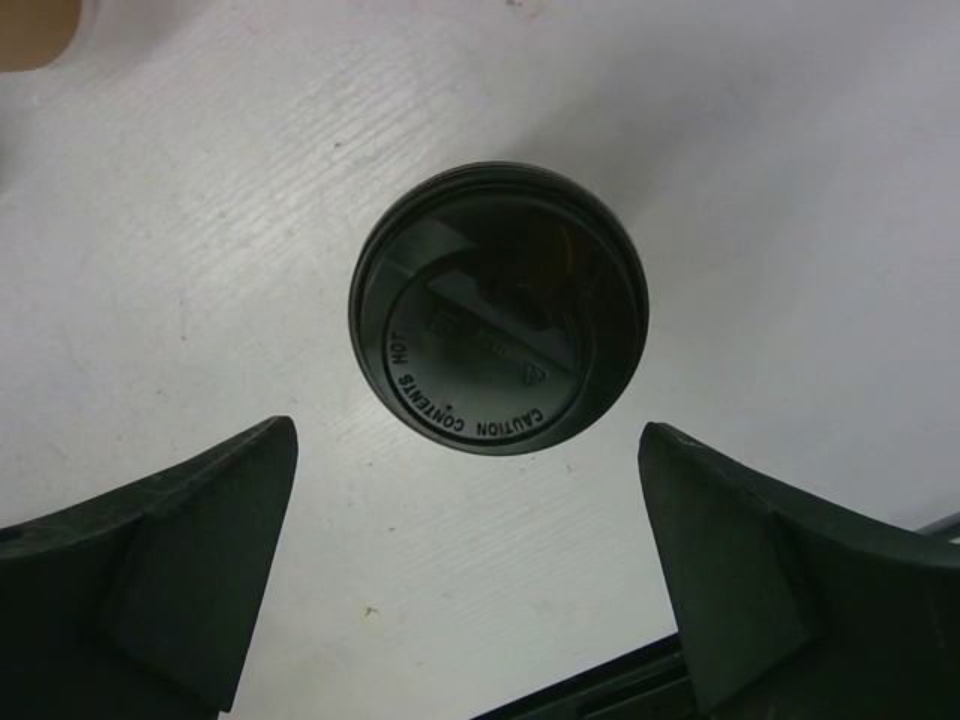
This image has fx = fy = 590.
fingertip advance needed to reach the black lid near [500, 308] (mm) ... 35
